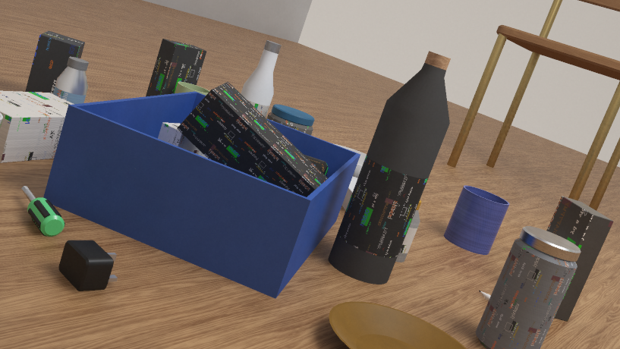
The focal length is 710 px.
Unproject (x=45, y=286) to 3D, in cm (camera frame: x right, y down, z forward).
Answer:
(-24.0, 10.2, 64.0)

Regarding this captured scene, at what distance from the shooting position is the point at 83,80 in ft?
3.576

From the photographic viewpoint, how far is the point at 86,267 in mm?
643

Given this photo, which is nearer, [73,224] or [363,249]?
[73,224]

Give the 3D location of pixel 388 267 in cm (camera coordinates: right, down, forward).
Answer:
(10.6, 12.5, 94.9)

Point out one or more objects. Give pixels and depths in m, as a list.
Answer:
- box (248,142): 0.913 m
- bottle (393,176): 0.906 m
- mug (476,220): 1.273 m
- jar (527,294): 0.824 m

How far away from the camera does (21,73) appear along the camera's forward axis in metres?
1.434

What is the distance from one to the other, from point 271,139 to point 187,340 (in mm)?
358

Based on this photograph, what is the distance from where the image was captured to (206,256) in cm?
79.7

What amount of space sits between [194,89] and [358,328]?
760 millimetres

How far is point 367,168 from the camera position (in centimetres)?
92.8

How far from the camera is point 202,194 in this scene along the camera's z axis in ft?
2.581

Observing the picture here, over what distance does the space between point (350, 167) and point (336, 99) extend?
1.919m

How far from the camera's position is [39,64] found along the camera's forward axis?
1187 millimetres

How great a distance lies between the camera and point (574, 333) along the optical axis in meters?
1.033

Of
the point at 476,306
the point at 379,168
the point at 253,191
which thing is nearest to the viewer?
the point at 253,191

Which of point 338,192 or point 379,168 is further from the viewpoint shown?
point 338,192

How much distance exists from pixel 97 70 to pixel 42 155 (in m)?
0.839
